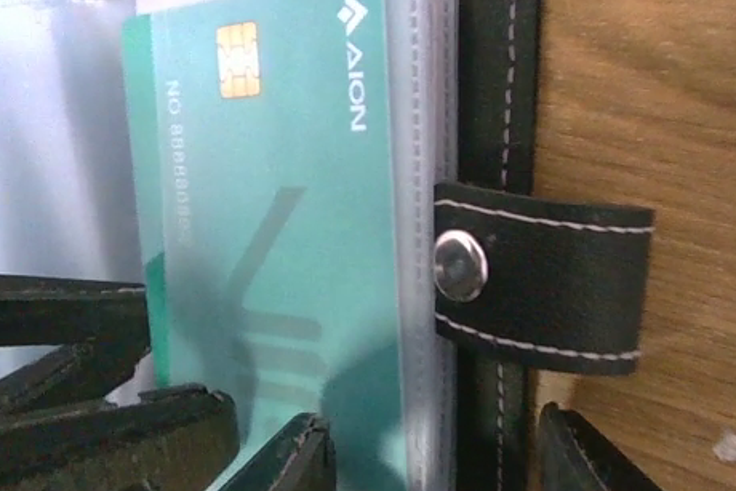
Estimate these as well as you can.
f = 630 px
Input: Tapping the metal snap stud on its right side as the camera sees it: will that move the metal snap stud away from the teal card at (x=260, y=90)?
A: yes
B: no
Output: B: no
Input: Which edge of the image, right or left, should be trimmed inward to remove the metal snap stud while keeping the teal card at (x=260, y=90)?
A: left
B: right
Output: B: right
